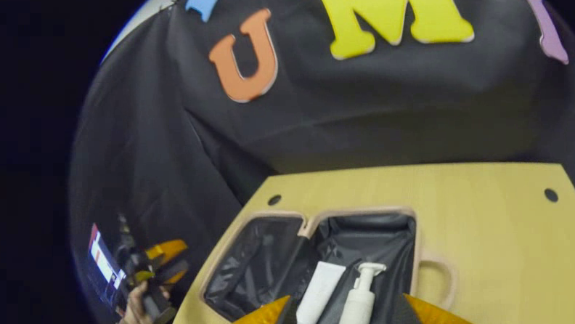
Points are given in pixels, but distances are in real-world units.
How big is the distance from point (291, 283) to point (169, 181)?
0.608 metres

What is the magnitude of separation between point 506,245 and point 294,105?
665 millimetres

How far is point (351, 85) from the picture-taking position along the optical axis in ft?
1.954

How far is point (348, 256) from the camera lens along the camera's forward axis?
1.381 ft

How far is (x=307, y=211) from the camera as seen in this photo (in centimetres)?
63.2

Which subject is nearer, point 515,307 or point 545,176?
point 515,307

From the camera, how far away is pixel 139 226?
0.775 m

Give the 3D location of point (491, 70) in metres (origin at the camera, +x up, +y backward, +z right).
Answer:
(0.293, -0.380, 0.446)

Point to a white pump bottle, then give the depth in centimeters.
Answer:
(353, 313), 27.6 centimeters

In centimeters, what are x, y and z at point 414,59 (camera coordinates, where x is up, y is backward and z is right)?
(30.3, -47.9, 27.7)

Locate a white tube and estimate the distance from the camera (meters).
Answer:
[319, 291], 0.357 meters

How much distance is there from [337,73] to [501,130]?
0.472 m

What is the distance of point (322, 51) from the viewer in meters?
0.581

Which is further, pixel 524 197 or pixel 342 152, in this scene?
pixel 342 152

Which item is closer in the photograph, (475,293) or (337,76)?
(475,293)

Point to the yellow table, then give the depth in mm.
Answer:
(502,244), 279 mm

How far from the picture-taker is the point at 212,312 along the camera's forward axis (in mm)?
412

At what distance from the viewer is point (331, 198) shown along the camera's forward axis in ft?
2.074

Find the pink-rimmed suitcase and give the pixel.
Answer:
[416, 251]

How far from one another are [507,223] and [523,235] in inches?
1.97

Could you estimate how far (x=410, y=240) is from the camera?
1.220 feet
